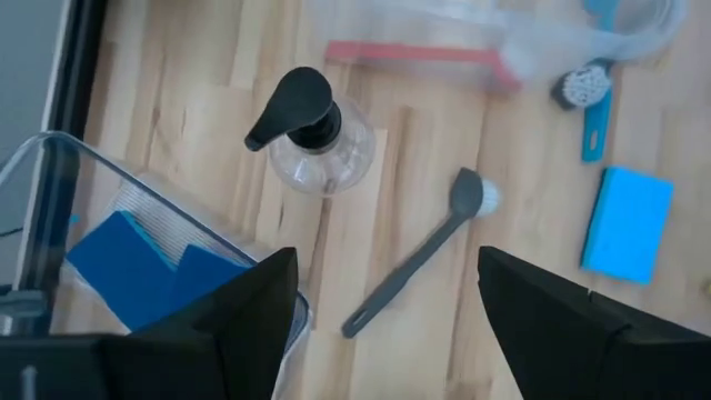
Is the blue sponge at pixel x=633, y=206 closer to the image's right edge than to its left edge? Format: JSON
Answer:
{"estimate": "yes"}
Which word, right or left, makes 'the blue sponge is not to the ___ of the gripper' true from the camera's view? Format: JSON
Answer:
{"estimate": "left"}
